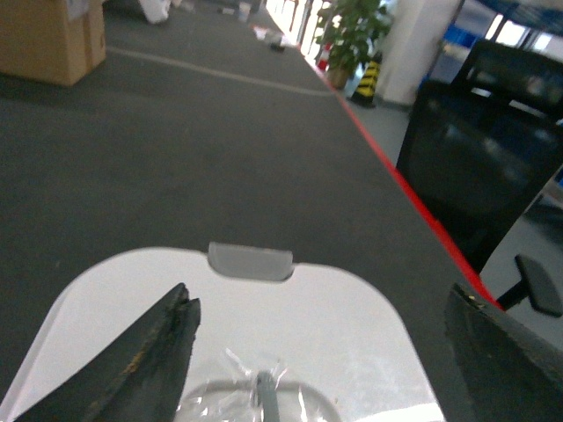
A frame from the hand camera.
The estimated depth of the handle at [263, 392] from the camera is 20 centimeters.
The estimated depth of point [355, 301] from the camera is 28 centimeters.
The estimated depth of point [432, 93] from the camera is 120 centimeters.
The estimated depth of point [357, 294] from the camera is 29 centimeters.
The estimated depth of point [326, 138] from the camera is 97 centimeters.
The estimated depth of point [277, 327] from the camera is 24 centimeters.
